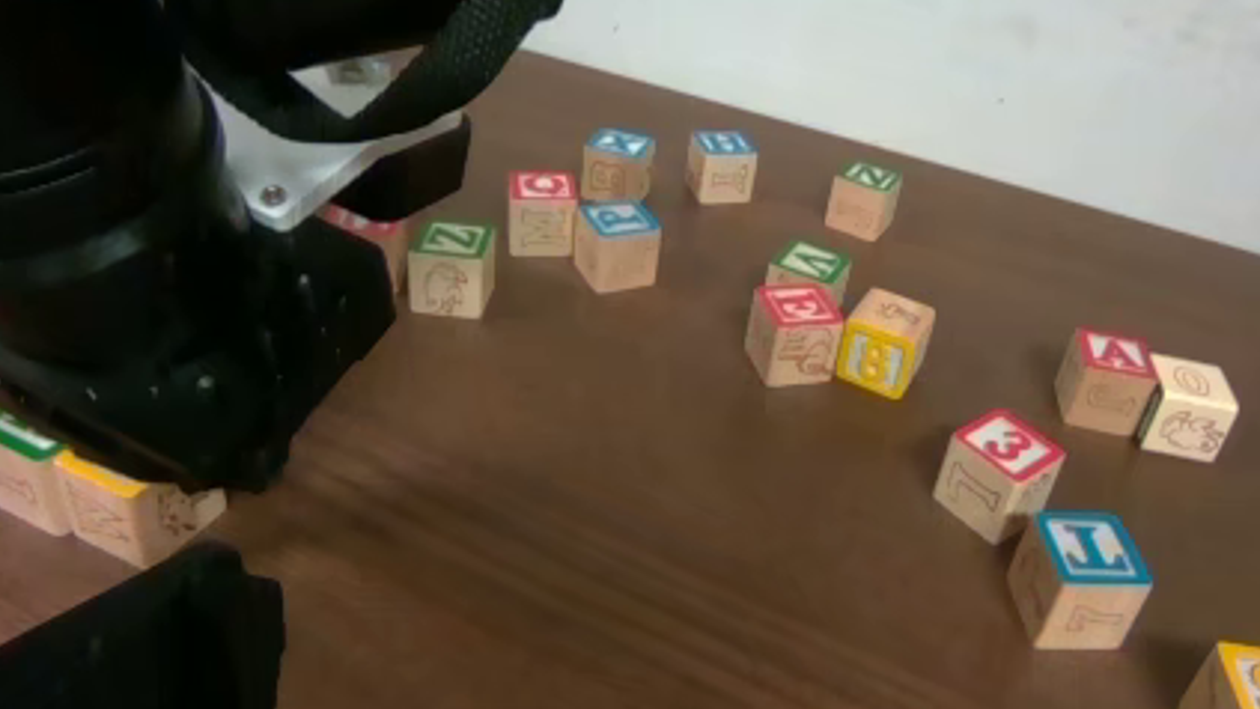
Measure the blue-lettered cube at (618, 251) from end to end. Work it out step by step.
Real span ≈ 4.0 cm
Endpoints: (618, 204), (618, 290)
Apparent span = 290 - 204 = 86 px
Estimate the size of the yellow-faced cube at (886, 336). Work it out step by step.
Real span ≈ 3.9 cm
Endpoints: (867, 385), (901, 300)
Apparent span = √((901 - 867)² + (385 - 300)²) = 92 px
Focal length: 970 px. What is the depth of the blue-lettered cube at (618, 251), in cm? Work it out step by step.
Distance from the camera = focal length × real span / apparent span = 970 × 4.0 / 86 = 45.1 cm
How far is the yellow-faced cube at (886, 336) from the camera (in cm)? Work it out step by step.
Distance from the camera = focal length × real span / apparent span = 970 × 3.9 / 92 = 41.1 cm
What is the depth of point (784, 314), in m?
0.394
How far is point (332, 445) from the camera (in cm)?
33.9
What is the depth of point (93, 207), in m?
0.168
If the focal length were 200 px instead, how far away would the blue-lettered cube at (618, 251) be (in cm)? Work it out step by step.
Distance from the camera = focal length × real span / apparent span = 200 × 4.0 / 86 = 9.3 cm
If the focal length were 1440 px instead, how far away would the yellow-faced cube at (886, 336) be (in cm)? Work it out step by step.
Distance from the camera = focal length × real span / apparent span = 1440 × 3.9 / 92 = 61.0 cm
